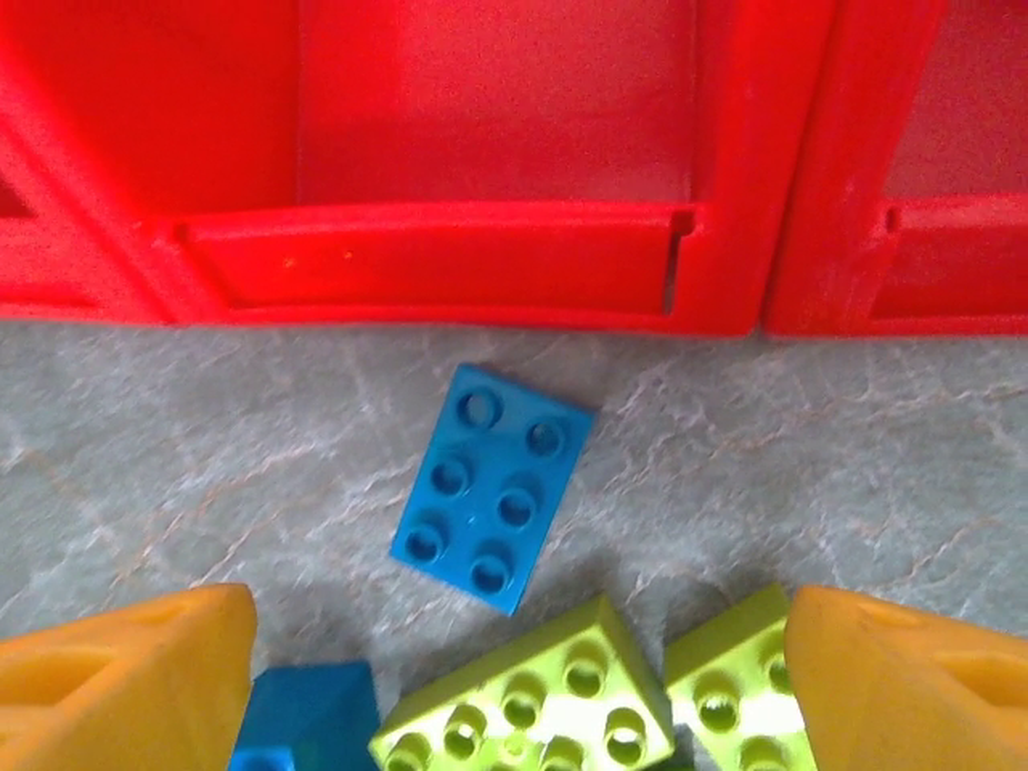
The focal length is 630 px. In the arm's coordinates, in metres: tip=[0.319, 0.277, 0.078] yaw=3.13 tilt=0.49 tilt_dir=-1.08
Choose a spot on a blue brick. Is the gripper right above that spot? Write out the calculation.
Blue brick: pixel (492, 487)
Where the gripper would land: (584, 518)
Error right in the picture ≈ -0.017 m
Error up in the picture ≈ 0.011 m
Picture right, in the arm's axes = (cos(yaw), sin(yaw)) = (cos(3.13), sin(3.13)) = (-1.000, 0.012)
Picture up, in the arm's axes = (-sin(yaw), cos(yaw)) = (-0.012, -1.000)
Move = error right × picture right + error up × picture up = -0.017 × (-1.000, 0.012) + 0.011 × (-0.012, -1.000) = (0.017, -0.011) m
New position = tip + move = (0.319, 0.277) + (0.017, -0.011) = (0.336, 0.266) m
Distance to move = √(0.017² + (-0.011)²) = 0.02025 m
Lined up (within 0.02 m)? 0.02025 ≥ 0.02, so no
